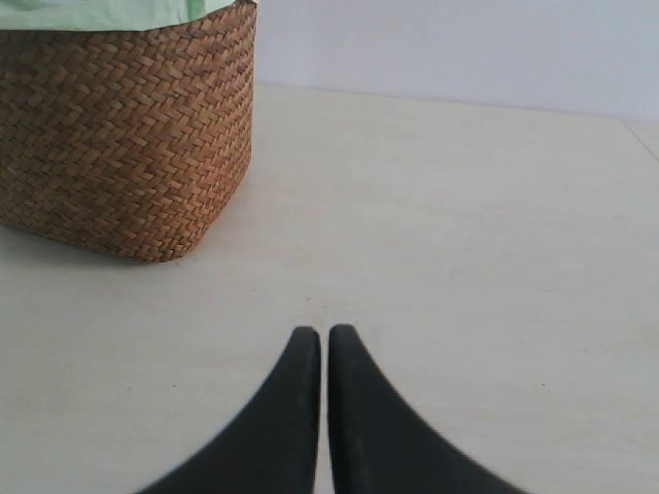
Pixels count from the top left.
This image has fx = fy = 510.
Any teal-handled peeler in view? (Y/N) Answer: N
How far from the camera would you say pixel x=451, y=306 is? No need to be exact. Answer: approx. 37 cm
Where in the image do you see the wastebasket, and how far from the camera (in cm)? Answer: x=124, y=134, 30 cm
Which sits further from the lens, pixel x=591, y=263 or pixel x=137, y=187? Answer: pixel x=591, y=263
